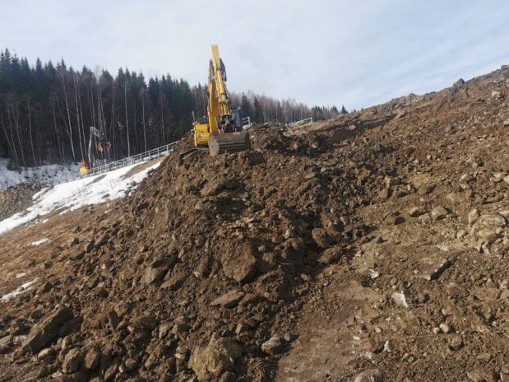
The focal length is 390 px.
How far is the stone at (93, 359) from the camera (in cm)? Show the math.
Endpoints: (92, 348), (92, 370)
Physical span ≈ 32.2 cm
Span in pixels = 370 - 348 = 22 px
Depth = focal length * physical span / span in pixels = 390 * 32.2 / 22 = 570.8 cm
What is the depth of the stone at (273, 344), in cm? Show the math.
Endpoints: (264, 352), (283, 337)
Physical span ≈ 34.2 cm
Span in pixels = sqrt((283 - 264)^2 + (352 - 337)^2) = 24 px
Depth = focal length * physical span / span in pixels = 390 * 34.2 / 24 = 555.8 cm
